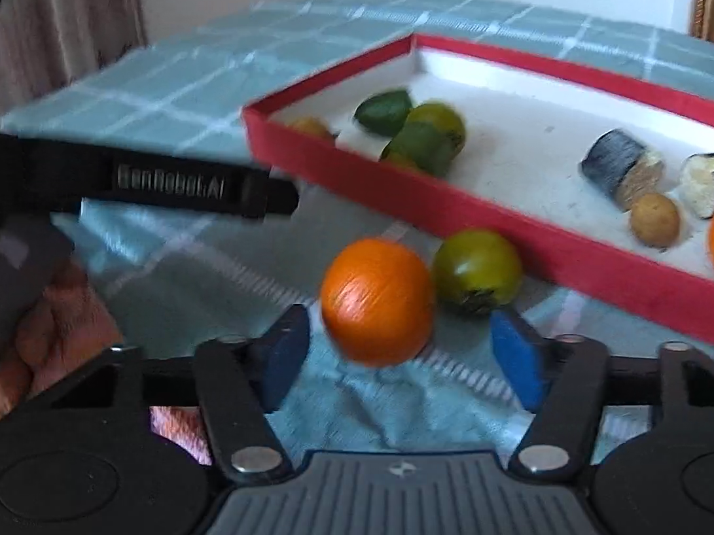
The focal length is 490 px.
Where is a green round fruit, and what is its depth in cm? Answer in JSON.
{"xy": [436, 115], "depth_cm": 26.7}
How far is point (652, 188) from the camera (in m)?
0.24
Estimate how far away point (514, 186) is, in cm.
26.2
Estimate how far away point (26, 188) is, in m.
0.11
